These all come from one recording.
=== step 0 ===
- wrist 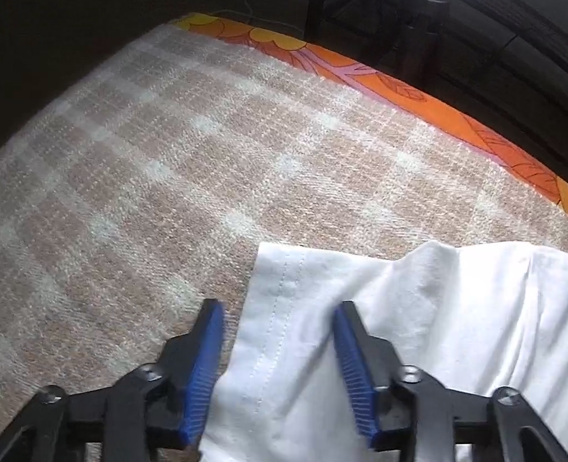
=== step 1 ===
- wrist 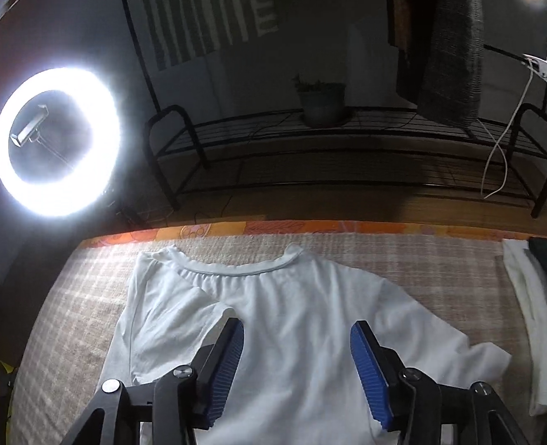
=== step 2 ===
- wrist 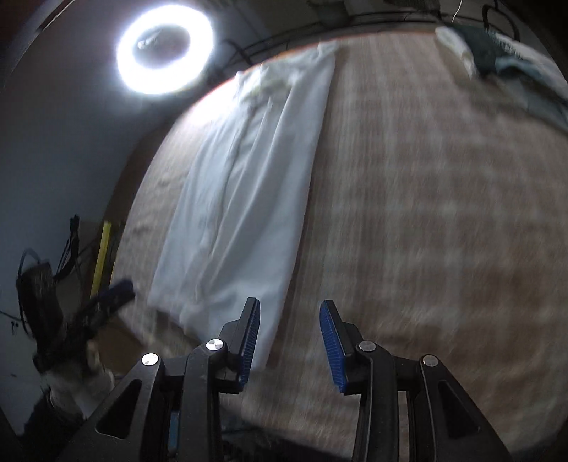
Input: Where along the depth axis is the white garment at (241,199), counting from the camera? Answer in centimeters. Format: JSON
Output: {"answer_cm": 22.4}
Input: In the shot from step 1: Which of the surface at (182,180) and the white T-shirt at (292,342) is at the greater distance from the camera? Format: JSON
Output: {"answer": "surface at (182,180)"}
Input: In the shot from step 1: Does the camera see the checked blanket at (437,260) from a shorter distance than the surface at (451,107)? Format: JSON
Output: {"answer": true}
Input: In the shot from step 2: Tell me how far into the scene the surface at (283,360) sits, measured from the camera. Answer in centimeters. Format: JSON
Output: {"answer_cm": 14.9}
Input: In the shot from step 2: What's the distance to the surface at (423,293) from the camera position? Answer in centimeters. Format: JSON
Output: {"answer_cm": 11.8}
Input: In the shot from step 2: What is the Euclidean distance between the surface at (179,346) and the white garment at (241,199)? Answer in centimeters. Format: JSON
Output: {"answer_cm": 18.5}
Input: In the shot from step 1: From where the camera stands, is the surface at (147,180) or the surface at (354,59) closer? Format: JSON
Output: {"answer": "surface at (354,59)"}
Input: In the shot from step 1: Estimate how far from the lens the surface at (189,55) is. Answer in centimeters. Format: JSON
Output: {"answer_cm": 65.2}
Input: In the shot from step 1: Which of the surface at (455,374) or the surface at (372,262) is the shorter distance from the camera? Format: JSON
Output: {"answer": "surface at (455,374)"}
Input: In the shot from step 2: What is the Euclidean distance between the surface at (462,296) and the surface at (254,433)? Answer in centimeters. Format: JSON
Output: {"answer_cm": 19.0}
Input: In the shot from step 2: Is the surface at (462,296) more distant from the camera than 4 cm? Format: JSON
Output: {"answer": true}
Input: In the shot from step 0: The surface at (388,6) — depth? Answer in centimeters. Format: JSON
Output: {"answer_cm": 75.1}
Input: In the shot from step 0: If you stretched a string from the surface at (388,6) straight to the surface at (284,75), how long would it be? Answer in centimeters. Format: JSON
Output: {"answer_cm": 81.9}
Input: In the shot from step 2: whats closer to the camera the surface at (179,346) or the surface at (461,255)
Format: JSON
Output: {"answer": "surface at (461,255)"}
